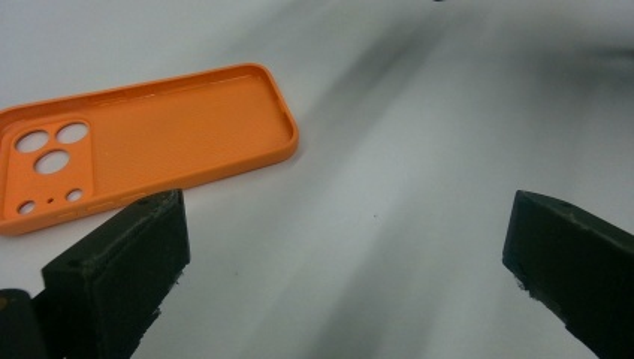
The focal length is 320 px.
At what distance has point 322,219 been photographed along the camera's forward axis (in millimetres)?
159

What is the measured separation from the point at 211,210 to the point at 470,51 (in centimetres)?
22.0

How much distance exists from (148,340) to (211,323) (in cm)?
2.4

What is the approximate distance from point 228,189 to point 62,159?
90 millimetres

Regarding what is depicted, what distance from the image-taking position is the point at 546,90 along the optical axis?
224 mm

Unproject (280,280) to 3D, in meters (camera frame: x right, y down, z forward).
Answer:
(-0.015, 0.045, 0.142)

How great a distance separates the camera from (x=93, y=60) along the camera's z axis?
0.21 meters

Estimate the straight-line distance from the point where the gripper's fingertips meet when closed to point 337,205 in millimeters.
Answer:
52

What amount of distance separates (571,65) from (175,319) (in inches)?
12.19

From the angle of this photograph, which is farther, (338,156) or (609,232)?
(338,156)

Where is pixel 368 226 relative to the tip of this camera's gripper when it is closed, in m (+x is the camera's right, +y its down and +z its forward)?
(0.015, 0.017, 0.046)

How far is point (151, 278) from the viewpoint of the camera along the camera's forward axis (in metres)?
0.07

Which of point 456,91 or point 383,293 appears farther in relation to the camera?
point 456,91

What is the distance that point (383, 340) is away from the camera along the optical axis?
0.13m

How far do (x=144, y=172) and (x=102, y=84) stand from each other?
0.268 ft

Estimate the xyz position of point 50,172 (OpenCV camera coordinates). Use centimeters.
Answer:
(-13.6, -0.3, 16.4)

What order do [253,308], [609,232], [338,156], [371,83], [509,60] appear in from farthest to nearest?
[509,60], [371,83], [338,156], [253,308], [609,232]

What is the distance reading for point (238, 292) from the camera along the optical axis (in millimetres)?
138

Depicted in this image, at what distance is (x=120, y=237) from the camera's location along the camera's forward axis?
0.07m

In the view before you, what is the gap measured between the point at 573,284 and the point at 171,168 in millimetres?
167

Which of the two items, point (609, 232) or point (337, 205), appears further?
point (337, 205)

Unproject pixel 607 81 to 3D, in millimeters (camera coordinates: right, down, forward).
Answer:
(213, -71, 234)

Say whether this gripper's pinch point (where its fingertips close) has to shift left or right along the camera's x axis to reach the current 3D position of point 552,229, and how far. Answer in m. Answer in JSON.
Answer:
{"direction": "right", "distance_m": 0.040}

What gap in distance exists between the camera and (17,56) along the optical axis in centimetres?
21.4

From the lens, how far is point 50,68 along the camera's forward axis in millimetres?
209

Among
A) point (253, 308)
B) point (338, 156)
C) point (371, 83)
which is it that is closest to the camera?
point (253, 308)

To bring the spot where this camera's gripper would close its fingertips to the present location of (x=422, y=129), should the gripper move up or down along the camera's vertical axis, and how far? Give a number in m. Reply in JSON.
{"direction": "up", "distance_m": 0.037}
